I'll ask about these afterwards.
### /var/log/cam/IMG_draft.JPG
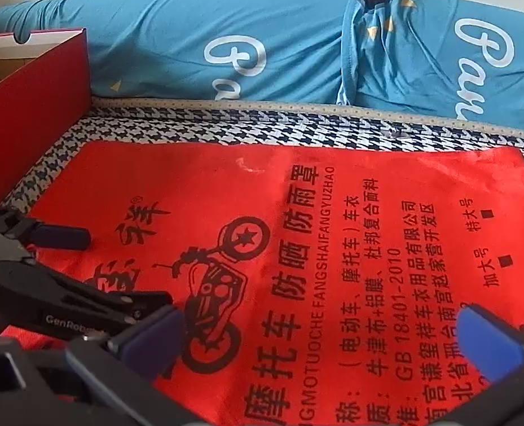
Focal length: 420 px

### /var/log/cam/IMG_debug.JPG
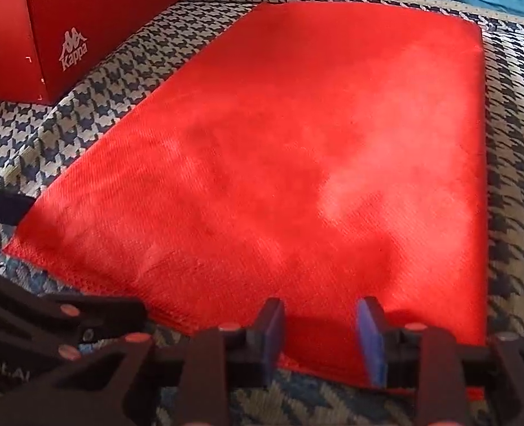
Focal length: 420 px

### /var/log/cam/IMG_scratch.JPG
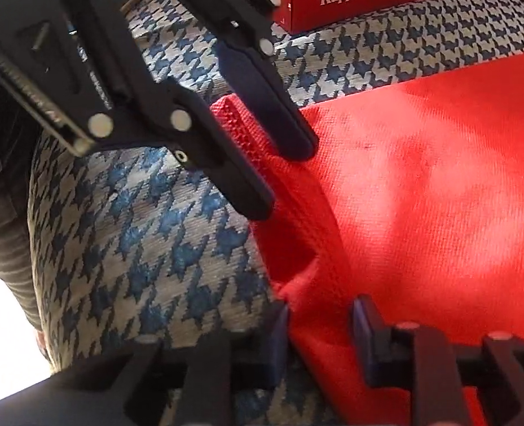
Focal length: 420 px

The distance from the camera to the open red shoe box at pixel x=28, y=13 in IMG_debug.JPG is 27.6 centimeters.
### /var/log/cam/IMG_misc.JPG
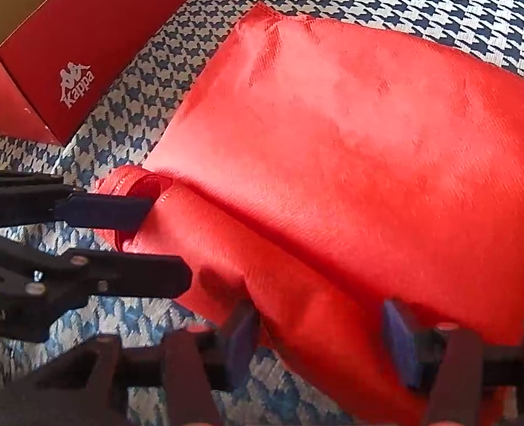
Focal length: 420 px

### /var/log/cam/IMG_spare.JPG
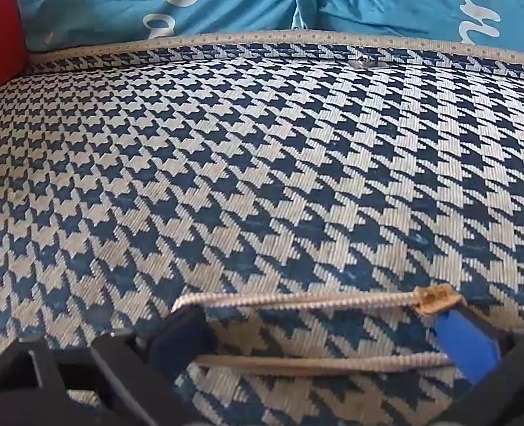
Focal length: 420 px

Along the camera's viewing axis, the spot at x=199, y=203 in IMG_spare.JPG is 20.8 centimeters out.
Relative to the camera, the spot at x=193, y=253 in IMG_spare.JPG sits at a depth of 18.3 centimeters.
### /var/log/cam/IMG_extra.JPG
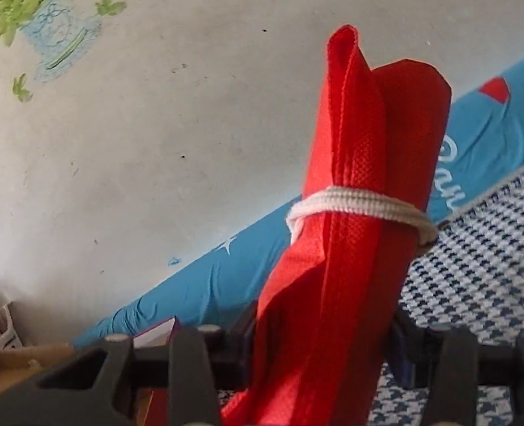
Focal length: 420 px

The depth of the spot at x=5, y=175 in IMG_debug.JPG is 25.2 centimeters.
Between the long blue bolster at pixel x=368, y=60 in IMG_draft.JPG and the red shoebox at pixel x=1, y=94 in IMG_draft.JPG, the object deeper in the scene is the long blue bolster.
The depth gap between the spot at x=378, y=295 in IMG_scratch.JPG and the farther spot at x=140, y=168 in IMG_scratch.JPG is 7.1 centimeters.
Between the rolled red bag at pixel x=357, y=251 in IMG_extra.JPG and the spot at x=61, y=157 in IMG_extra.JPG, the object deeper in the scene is the spot at x=61, y=157 in IMG_extra.JPG.
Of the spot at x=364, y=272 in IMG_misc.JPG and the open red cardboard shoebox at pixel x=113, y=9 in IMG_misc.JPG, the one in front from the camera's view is the spot at x=364, y=272 in IMG_misc.JPG.
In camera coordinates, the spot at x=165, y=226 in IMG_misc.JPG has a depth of 20.7 centimeters.
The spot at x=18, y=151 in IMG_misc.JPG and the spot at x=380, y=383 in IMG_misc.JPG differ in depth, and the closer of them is the spot at x=380, y=383 in IMG_misc.JPG.
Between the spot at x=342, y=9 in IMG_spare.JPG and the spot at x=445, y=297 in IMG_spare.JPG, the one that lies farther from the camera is the spot at x=342, y=9 in IMG_spare.JPG.
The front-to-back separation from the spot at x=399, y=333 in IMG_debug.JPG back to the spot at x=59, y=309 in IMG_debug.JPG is 2.6 centimeters.
